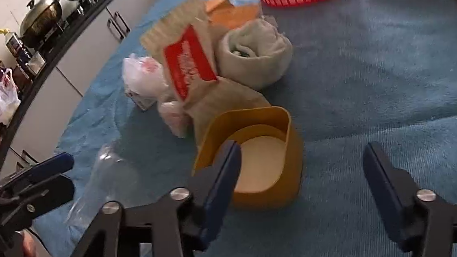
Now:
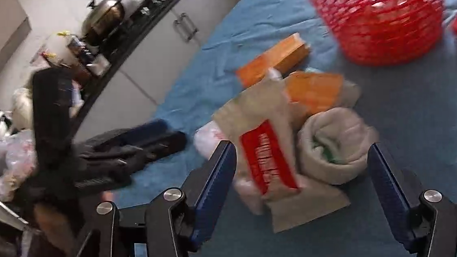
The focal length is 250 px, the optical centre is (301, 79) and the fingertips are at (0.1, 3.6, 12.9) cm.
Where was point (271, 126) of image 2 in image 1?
[193, 31]
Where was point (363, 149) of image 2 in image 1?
[278, 45]
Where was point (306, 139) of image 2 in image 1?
[225, 44]
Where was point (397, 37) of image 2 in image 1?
out of view
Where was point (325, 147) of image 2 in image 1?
[243, 52]
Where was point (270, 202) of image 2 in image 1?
[191, 107]
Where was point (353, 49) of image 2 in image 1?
out of view
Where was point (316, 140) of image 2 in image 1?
[234, 48]
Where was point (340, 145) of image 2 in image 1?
[256, 49]
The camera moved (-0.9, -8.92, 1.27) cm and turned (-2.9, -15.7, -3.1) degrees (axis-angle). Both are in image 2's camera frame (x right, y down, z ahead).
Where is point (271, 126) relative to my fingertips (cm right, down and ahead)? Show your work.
In image 1: (193, 31)
Lens distortion: large, but it mostly cancels out here
Corrected for the turn = (193, 31) rotated by (2.9, 15.7, 3.1) degrees = (269, 18)
Disparity in y = 18 - 126 = -108 px
Pixels from centre = 18 - 79 = -61 px
Depth = (focal length * move down - pixels from centre * move ahead) / disparity = (250 * (-8.92) - (-61) * 1.27) / (-108) = (-2230 - (-77.47)) / (-108) = -2152.53 / (-108) = 19.9 cm
Right of the camera = (x - centre x) * depth / focal length = (271 - 301) * 19.9 / 250 = -2.4 cm
Down from the camera = (y - centre y) * depth / focal length = (126 - 79) * 19.9 / 250 = 3.7 cm
From the fingertips = (right, down, depth) - fingertips = (-2.4, 3.7, 19.9) - (0.1, 3.6, 12.9) = (-2.5, 0.1, 7.0) cm
Between the fingers? no
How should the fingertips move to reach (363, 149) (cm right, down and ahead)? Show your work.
In image 1: (278, 45)
Lens distortion: small
Corrected for the turn = (278, 45) rotated by (2.9, 15.7, 3.1) degrees = (349, 32)
Disparity in y = 32 - 149 = -117 px
Pixels from centre = 32 - 79 = -47 px
Depth = (focal length * move down - pixels from centre * move ahead) / disparity = (250 * (-8.92) - (-47) * 1.27) / (-117) = (-2230 - (-59.69)) / (-117) = -2170.31 / (-117) = 18.5 cm
Right of the camera: about 4.8 cm
Down from the camera: about 5.4 cm
From the fingertips = (right, down, depth) - fingertips = (4.8, 5.4, 18.5) - (0.1, 3.6, 12.9) = (4.7, 1.8, 5.6) cm
Between the fingers? no
